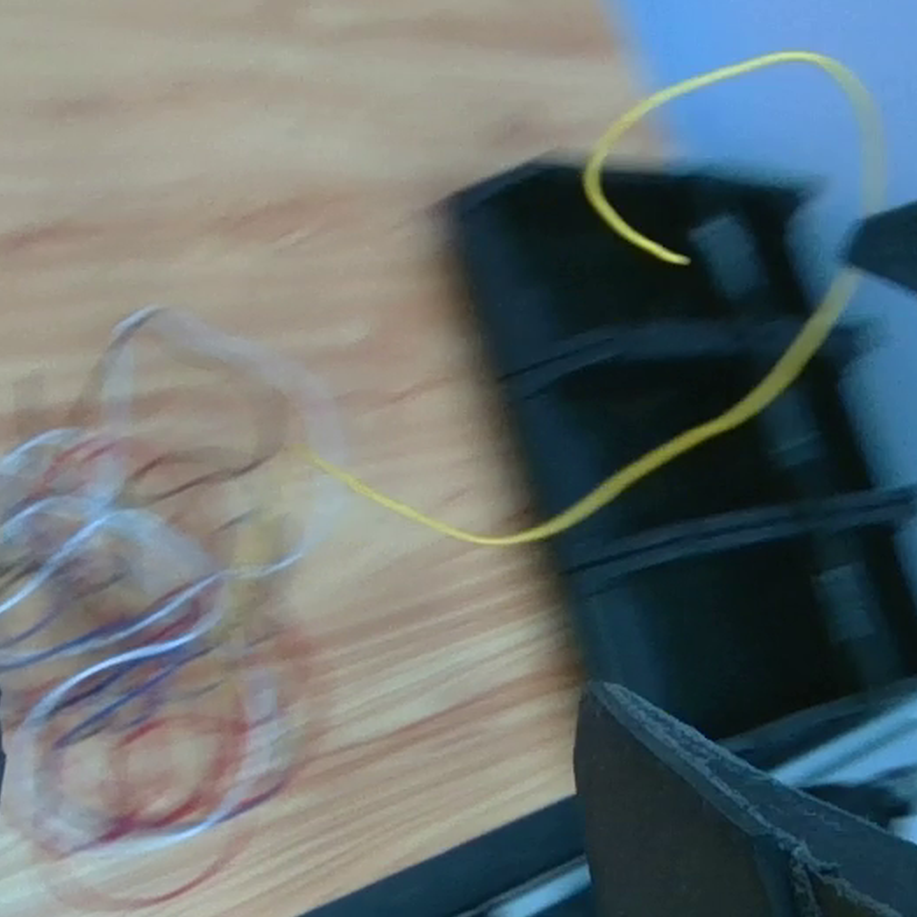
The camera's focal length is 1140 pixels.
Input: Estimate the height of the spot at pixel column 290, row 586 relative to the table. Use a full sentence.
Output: Relative to the table, the height of the spot at pixel column 290, row 586 is 0.0 cm.
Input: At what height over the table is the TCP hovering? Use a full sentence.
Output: To bring its tips level with the table, the hand must descend 37.3 cm.
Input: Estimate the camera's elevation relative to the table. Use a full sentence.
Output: The camera is 50.3 cm above the table.
